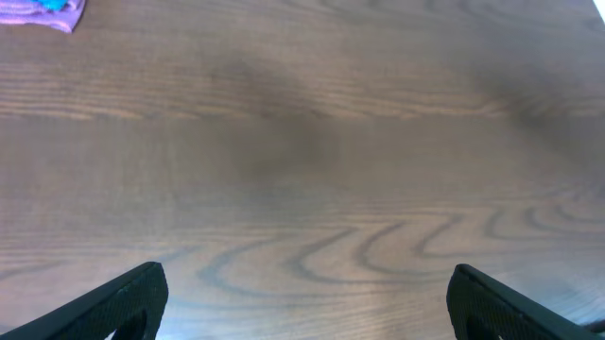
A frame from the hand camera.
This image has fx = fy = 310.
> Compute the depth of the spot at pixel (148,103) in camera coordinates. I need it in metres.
0.432
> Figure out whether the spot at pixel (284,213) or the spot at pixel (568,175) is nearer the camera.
spot at pixel (284,213)
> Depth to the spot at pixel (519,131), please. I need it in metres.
0.602
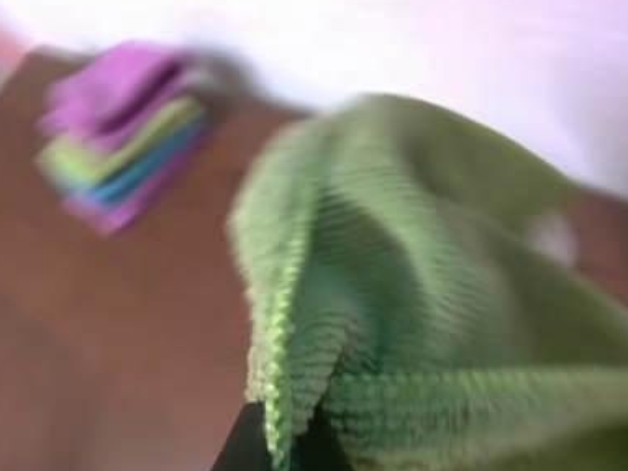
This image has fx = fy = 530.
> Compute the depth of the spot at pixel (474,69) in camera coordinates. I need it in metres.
0.444
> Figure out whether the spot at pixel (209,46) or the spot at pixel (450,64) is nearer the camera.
spot at pixel (450,64)
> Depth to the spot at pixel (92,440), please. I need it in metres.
0.501
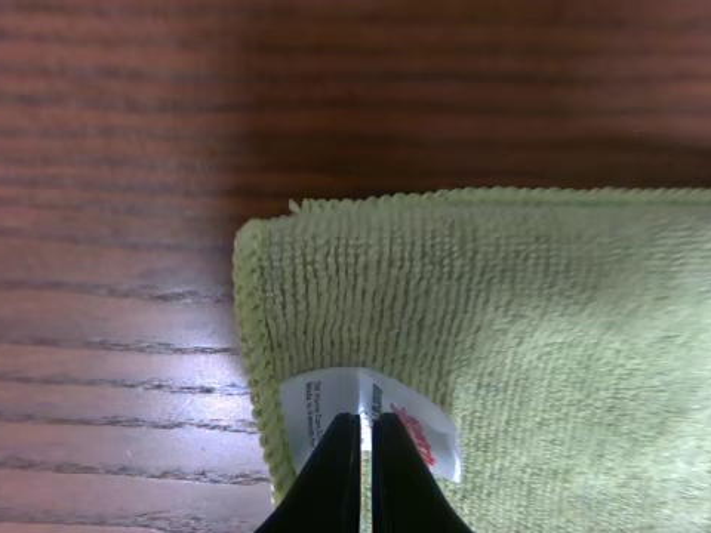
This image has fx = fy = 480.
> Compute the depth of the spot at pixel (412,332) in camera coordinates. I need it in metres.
0.099
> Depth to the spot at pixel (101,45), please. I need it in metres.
0.092
